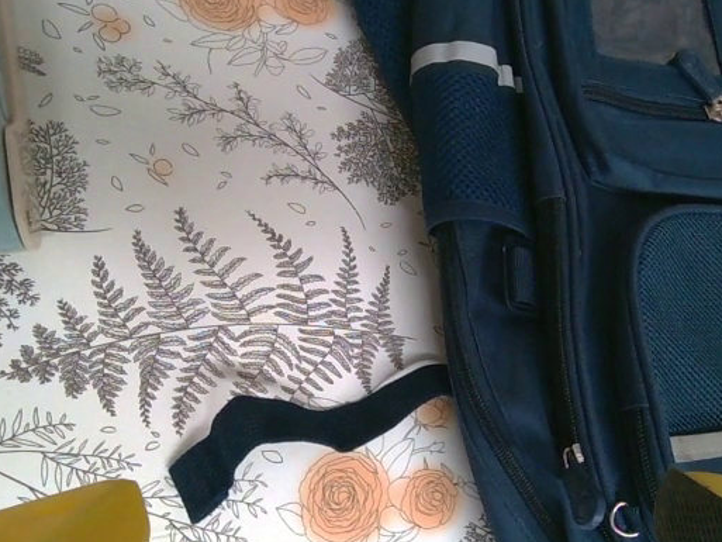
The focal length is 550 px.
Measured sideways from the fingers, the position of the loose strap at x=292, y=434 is 4 cm left.
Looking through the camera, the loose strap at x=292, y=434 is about 20 cm away.
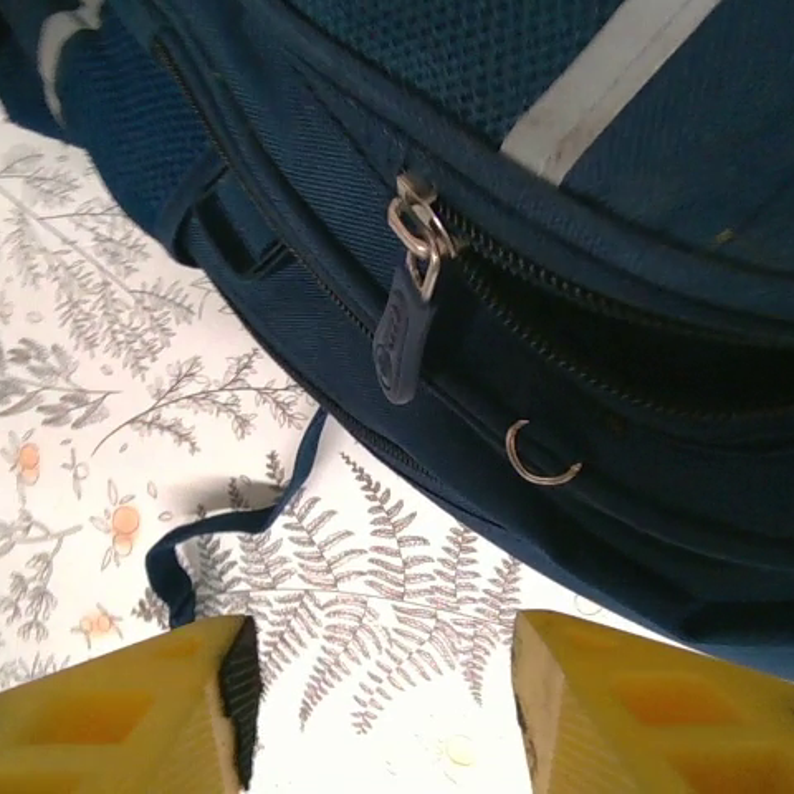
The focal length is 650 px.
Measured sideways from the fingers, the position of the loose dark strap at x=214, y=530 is 6 cm left.
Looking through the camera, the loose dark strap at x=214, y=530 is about 24 cm away.
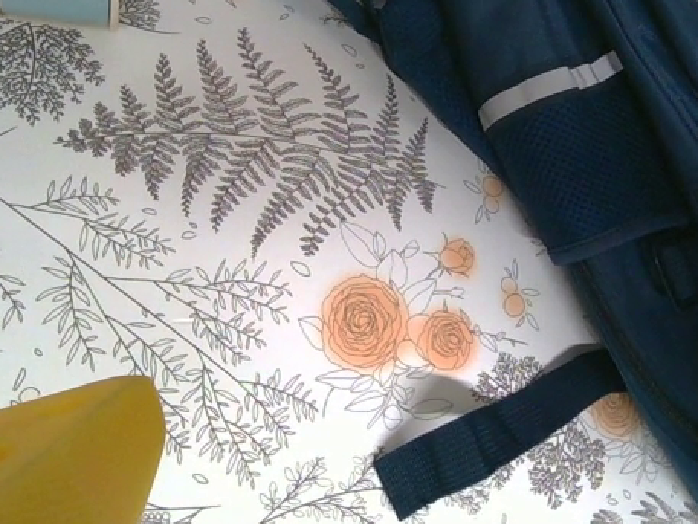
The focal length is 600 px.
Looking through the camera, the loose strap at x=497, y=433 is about 25 cm away.
